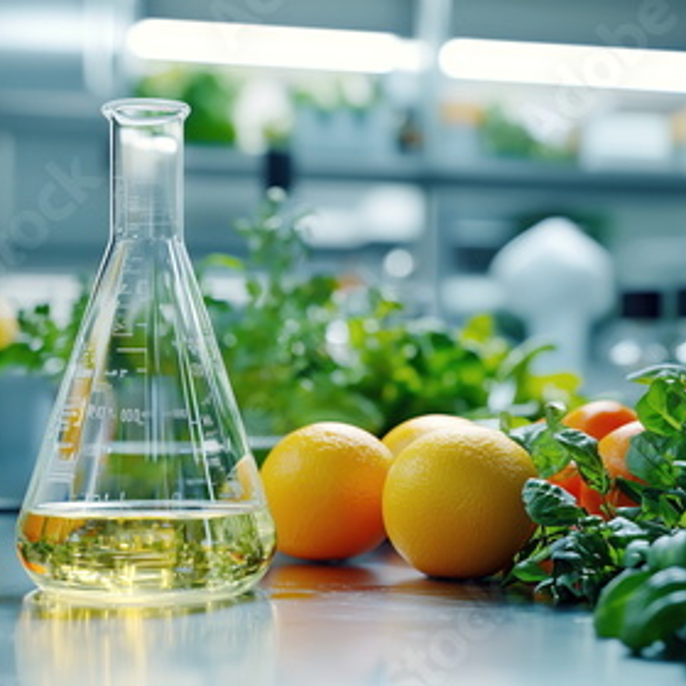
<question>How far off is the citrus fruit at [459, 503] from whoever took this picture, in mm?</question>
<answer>839 millimeters</answer>
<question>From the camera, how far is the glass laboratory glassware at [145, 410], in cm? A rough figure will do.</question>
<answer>81 centimeters</answer>
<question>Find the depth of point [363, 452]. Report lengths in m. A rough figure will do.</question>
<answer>0.90 meters</answer>
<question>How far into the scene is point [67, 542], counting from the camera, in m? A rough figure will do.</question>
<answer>0.79 meters</answer>
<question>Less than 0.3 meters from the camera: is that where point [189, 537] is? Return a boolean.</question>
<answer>false</answer>
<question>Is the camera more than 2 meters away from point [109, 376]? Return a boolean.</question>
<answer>false</answer>
